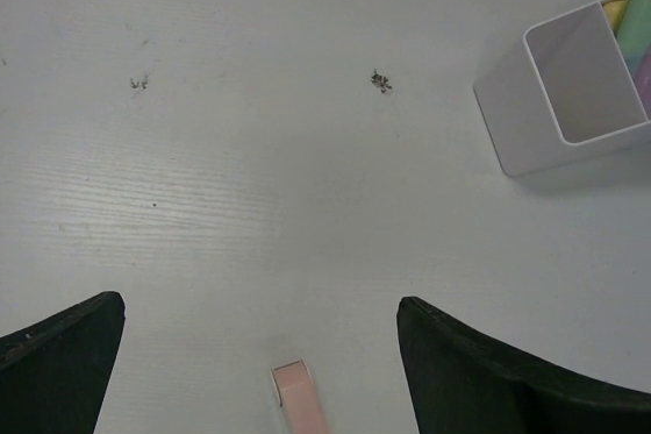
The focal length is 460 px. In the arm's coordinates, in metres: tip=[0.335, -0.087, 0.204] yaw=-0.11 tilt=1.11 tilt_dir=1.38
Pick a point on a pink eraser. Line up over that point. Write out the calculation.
Pink eraser: at (298, 398)
Where the gripper would land: (226, 330)
Offset right in the image ≈ 0.046 m
Offset up in the image ≈ -0.045 m
Image right, in the arm's axes = (cos(yaw), sin(yaw)) = (cos(-0.11), sin(-0.11)) = (0.994, -0.110)
Image up, in the arm's axes = (-sin(yaw), cos(yaw)) = (0.110, 0.994)
Move = offset right × image right + offset up × image up = 0.046 × (0.994, -0.110) + (-0.045) × (0.110, 0.994) = (0.041, -0.050) m
New position = tip + move = (0.335, -0.087) + (0.041, -0.050) = (0.376, -0.137) m
Length of the move = √(0.041² + (-0.050)²) = 0.065 m
Lined up already (within 0.02 m)? 0.065 ≥ 0.02, so no
